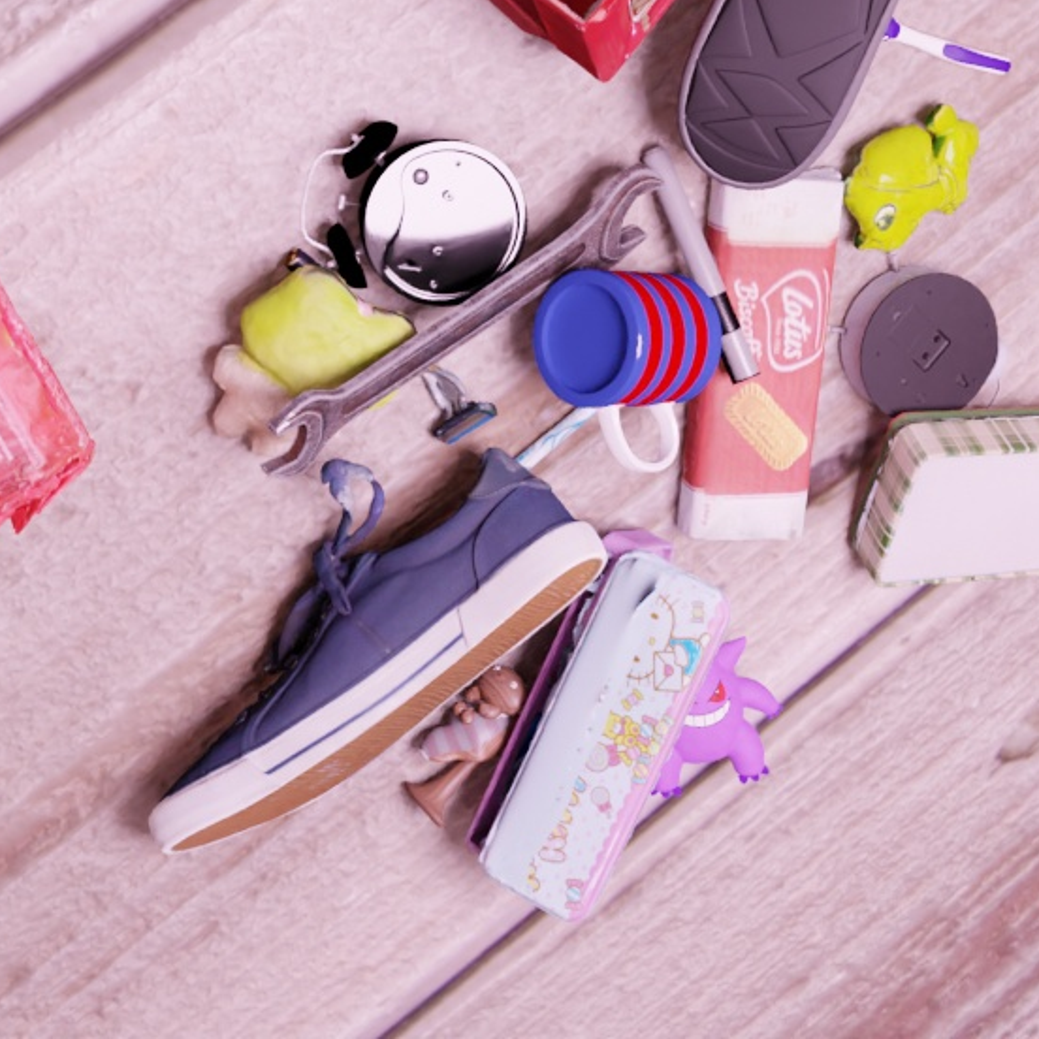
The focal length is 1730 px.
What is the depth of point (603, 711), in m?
0.96
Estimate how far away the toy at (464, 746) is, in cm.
102.4
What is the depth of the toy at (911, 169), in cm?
102.9
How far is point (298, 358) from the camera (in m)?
0.90
